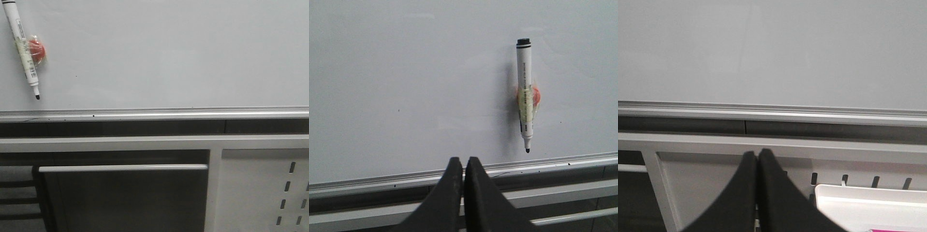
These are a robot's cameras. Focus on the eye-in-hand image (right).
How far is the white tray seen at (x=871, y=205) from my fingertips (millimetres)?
301mm
